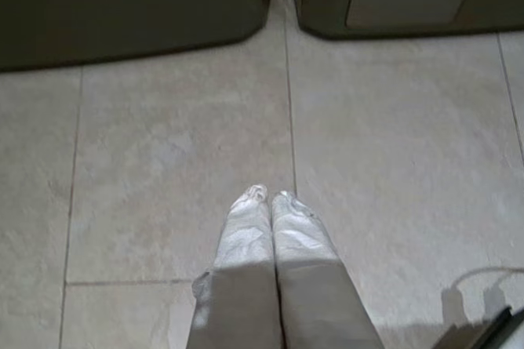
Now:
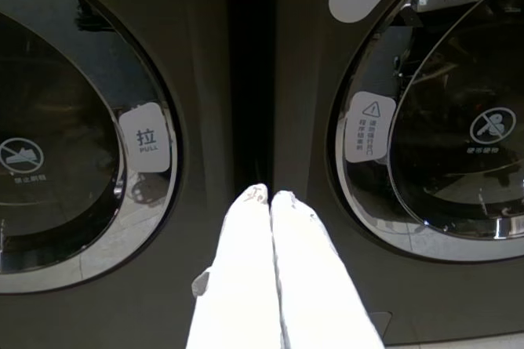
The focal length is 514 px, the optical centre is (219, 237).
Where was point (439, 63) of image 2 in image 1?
out of view
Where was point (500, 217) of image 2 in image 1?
out of view
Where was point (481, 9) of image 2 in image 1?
out of view
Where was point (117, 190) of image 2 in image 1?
out of view
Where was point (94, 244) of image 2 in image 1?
out of view
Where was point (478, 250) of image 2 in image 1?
out of view
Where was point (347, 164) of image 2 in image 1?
out of view
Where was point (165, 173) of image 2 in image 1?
out of view
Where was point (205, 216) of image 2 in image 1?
out of view
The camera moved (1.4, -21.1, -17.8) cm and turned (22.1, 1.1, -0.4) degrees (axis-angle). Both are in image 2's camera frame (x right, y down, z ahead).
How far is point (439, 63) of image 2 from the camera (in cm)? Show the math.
Match in image 1: out of view, so can't triangulate
Depth by eye ≈ 56.2 cm
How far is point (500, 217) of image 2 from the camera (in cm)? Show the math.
Match in image 1: out of view, so can't triangulate
Depth by eye ≈ 77.1 cm
